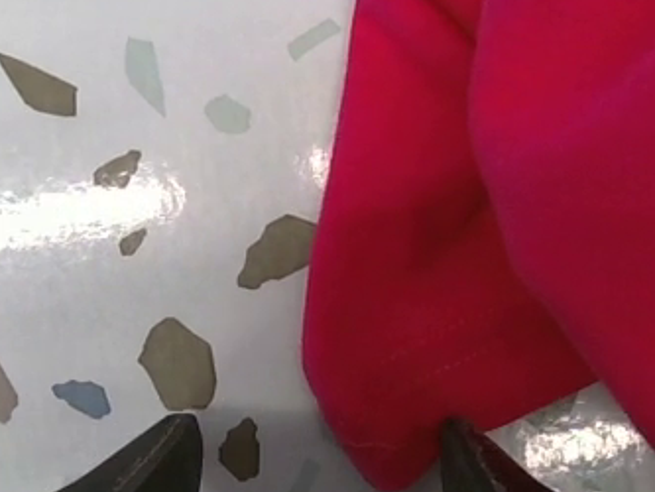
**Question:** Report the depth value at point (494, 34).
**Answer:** Approximately 107 millimeters.

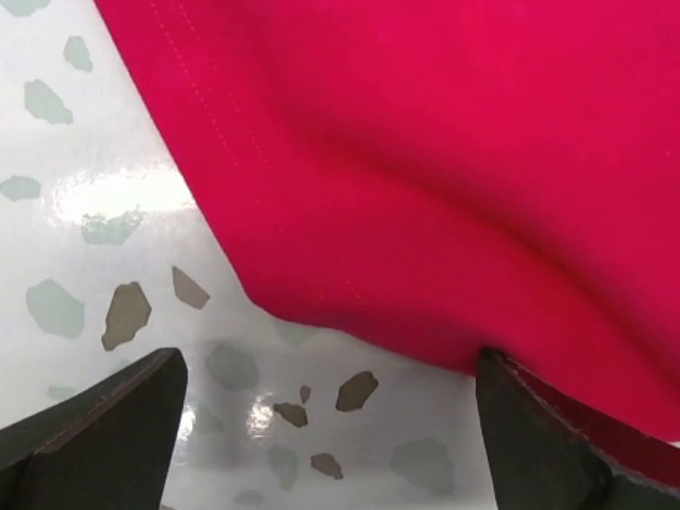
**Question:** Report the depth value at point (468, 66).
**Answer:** Approximately 151 millimeters.

